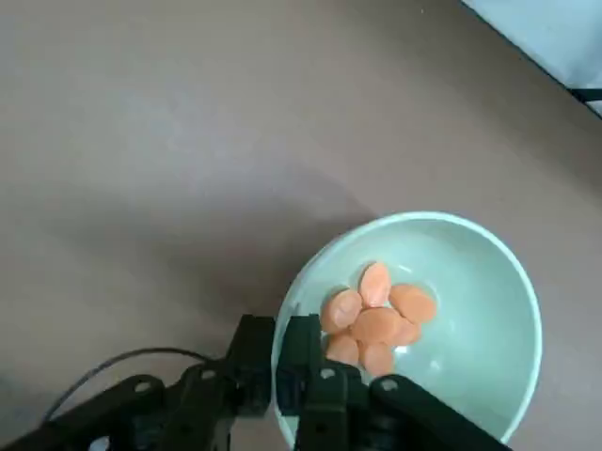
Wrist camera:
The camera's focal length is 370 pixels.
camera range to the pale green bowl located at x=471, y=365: 6.9 in
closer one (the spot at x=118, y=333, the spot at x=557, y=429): the spot at x=118, y=333
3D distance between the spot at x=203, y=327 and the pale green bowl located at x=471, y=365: 5.4 in
